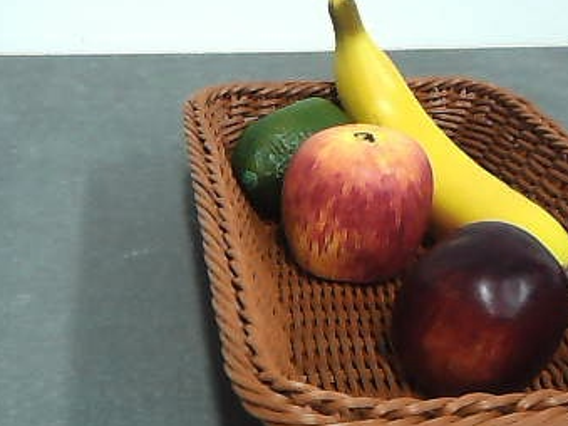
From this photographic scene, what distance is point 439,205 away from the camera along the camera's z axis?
0.381 m

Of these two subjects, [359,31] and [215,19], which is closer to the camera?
[359,31]

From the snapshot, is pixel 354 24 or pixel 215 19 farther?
pixel 215 19

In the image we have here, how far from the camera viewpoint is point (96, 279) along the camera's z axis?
377 millimetres

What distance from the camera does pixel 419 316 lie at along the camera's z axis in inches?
11.22

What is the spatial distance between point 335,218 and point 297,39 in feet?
1.431

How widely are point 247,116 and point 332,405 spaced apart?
26.9 centimetres

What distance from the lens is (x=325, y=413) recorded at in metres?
0.215

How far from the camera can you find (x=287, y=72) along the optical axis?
69.0 centimetres

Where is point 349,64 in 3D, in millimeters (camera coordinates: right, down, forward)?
(35, -81, 432)

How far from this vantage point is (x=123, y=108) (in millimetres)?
592

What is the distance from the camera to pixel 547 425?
8.65 inches

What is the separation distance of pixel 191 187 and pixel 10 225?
0.375 ft

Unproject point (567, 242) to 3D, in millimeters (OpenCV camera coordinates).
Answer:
(120, 13, 338)

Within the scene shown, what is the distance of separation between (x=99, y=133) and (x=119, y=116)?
34 mm

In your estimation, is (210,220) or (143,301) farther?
(143,301)

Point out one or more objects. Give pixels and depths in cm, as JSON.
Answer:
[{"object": "wicker basket", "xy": [473, 416], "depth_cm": 21.9}, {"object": "plum", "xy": [481, 306], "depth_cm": 27.1}, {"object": "banana", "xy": [458, 171], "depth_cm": 38.5}]

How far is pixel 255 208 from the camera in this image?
41.0 cm
